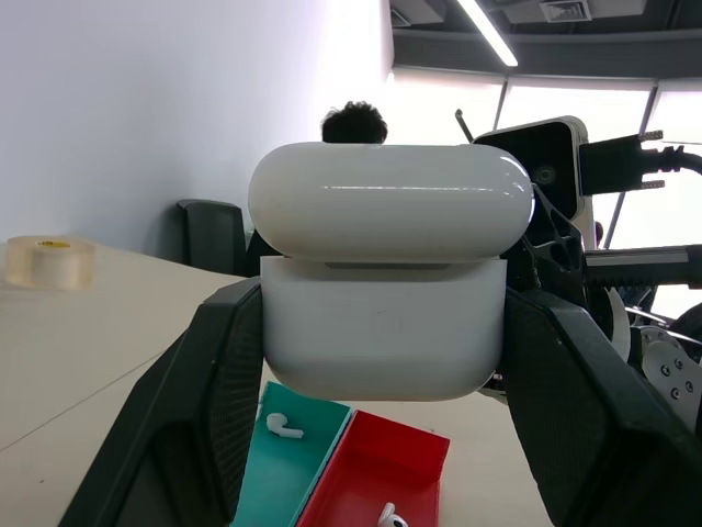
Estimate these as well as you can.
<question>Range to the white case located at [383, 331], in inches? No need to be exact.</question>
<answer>3 in.</answer>
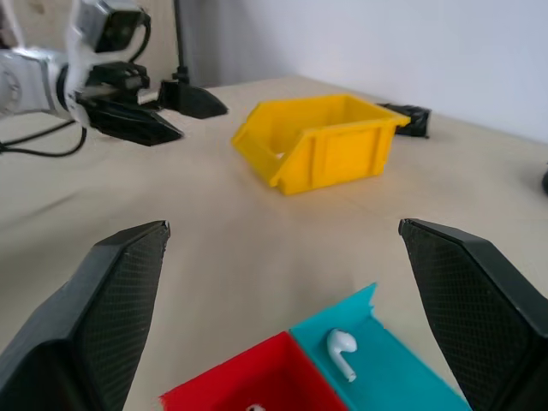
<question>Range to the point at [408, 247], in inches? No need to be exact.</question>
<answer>4 in.</answer>
